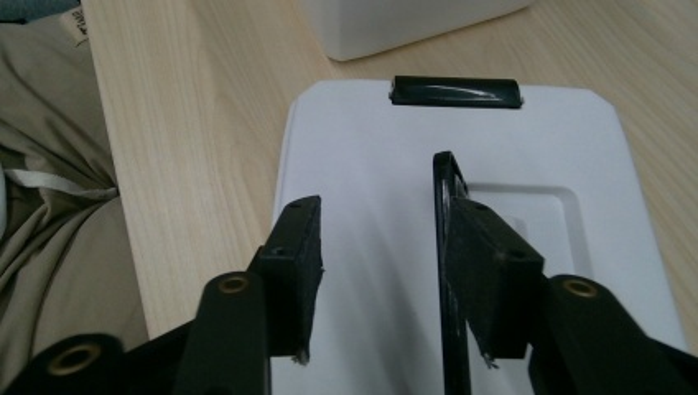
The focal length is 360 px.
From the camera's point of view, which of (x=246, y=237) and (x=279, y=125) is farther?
(x=279, y=125)

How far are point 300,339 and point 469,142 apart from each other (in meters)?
0.137

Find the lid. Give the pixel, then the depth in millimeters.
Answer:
(371, 165), 175 millimeters

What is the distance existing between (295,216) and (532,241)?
4.91 inches

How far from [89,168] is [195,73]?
0.196m

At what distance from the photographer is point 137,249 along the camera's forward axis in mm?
190

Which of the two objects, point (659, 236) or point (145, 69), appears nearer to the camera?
point (659, 236)

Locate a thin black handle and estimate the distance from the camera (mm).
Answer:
(445, 175), 118 mm

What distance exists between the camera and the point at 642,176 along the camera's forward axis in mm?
205

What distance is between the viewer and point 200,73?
230mm

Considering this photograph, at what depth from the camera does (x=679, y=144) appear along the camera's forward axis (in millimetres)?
213

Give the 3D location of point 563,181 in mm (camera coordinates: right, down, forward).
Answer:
(104, -8, 171)

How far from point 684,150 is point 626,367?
234 millimetres

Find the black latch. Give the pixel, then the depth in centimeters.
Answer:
[456,91], 18.6 centimeters

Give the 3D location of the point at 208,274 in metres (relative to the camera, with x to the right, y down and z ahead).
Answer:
(-0.073, 0.039, 0.186)

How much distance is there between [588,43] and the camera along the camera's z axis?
0.783 ft

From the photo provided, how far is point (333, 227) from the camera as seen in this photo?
165 mm

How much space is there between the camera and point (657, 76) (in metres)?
0.230

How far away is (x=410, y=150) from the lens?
0.178 m

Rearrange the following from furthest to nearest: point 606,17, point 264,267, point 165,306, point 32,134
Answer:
point 32,134, point 606,17, point 165,306, point 264,267
